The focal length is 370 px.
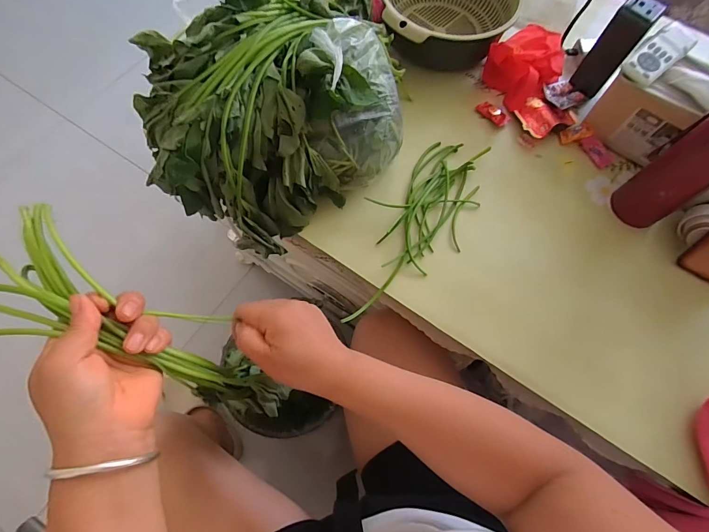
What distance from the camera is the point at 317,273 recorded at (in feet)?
2.432

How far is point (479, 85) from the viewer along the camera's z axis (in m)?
0.618

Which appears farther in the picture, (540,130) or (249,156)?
(540,130)

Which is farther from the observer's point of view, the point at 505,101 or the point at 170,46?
the point at 505,101

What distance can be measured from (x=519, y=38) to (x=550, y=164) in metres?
0.243

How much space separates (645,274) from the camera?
19.57 inches

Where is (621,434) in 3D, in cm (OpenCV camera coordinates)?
(31.7, 20.0, 43.2)

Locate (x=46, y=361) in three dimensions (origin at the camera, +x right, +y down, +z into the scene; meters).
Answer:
(-0.213, 0.066, 0.257)

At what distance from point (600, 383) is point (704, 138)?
1.014 ft

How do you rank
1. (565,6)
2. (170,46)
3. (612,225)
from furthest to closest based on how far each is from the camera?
(565,6), (612,225), (170,46)

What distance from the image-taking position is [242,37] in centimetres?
40.8

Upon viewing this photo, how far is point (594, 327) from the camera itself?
500 mm

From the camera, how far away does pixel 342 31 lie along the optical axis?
0.418 m

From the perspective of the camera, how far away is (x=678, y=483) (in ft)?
1.345

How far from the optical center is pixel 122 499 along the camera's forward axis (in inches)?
9.97

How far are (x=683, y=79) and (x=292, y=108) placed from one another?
0.519 m

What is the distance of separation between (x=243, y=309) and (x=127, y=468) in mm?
146

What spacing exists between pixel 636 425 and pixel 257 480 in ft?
1.537

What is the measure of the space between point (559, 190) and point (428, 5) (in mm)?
417

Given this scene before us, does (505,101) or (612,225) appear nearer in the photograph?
(612,225)

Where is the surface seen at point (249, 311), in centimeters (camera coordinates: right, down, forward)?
(-9.9, 4.2, 34.5)

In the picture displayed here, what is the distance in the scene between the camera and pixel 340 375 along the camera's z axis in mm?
340

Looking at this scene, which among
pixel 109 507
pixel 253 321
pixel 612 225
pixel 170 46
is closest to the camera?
pixel 109 507
